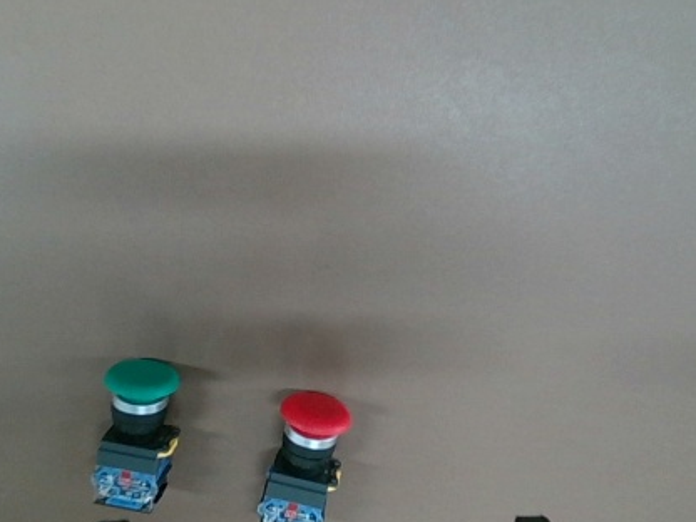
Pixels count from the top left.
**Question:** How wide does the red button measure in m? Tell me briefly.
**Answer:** Probably around 0.038m.

